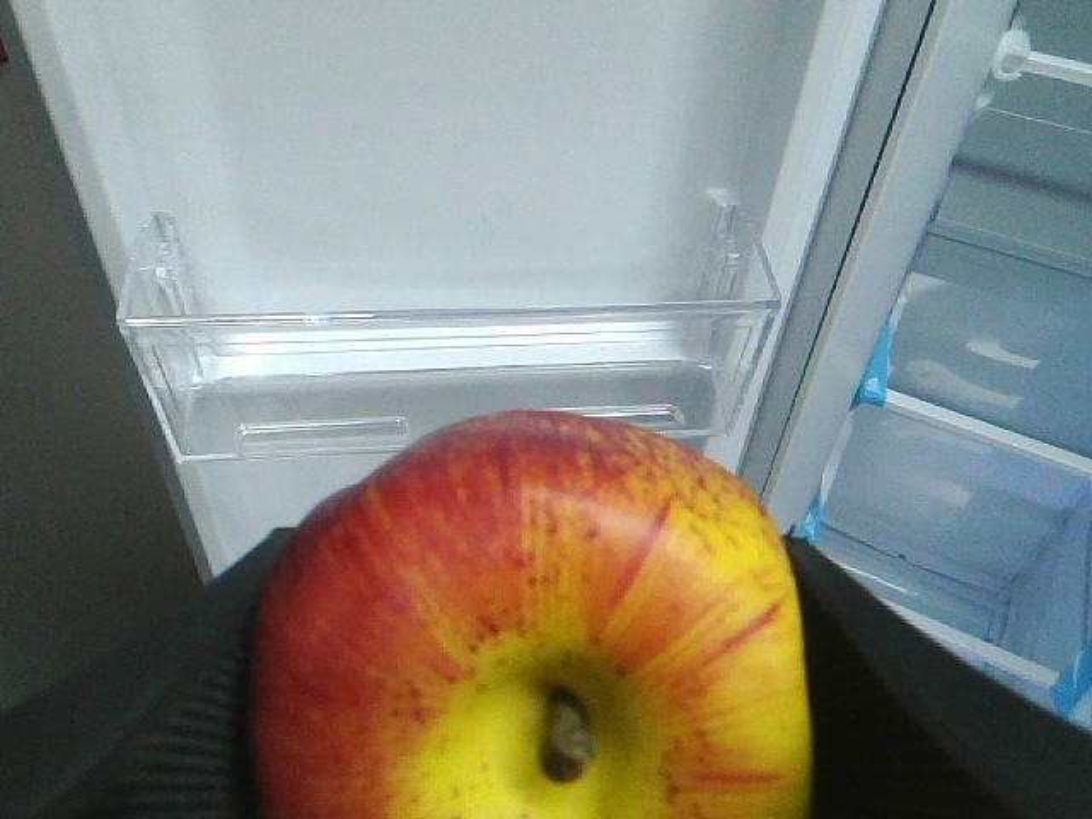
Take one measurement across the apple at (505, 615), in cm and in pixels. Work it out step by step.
True size ≈ 5.9 cm
Opposite edges: (260, 615), (799, 615)
Size in the image = 799 − 260 = 539 px
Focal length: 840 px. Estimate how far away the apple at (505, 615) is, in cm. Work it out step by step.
Distance = focal length × true size ÷ size in the image = 840 × 5.9 ÷ 539 = 9.2 cm
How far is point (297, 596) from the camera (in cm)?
9.0
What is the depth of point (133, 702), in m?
0.075
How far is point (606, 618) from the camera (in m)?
0.084
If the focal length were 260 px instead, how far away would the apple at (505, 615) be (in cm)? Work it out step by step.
Distance = focal length × true size ÷ size in the image = 260 × 5.9 ÷ 539 = 2.8 cm
